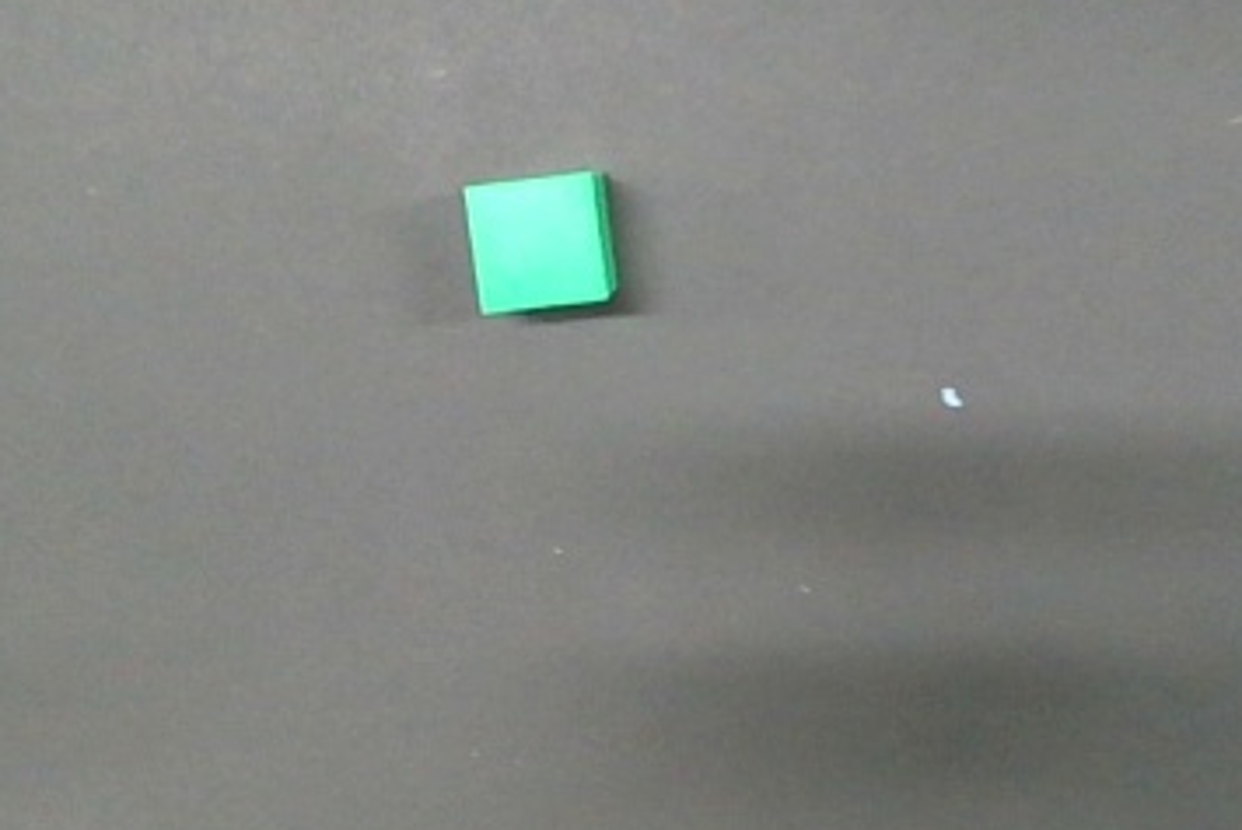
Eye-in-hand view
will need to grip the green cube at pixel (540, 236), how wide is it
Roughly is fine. around 4 cm
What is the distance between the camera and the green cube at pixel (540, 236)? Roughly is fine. around 37 cm
